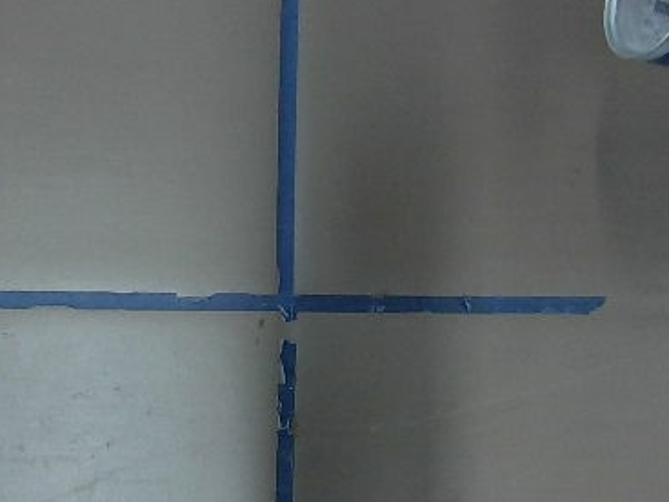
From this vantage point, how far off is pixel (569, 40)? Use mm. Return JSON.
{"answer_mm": 493}
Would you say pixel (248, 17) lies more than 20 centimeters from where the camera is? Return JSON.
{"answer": true}
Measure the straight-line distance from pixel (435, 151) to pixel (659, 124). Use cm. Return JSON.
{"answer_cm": 13.0}
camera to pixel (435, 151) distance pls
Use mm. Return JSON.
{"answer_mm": 488}
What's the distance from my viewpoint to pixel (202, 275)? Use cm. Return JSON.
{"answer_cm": 47.6}
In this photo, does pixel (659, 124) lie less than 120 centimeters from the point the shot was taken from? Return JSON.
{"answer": true}
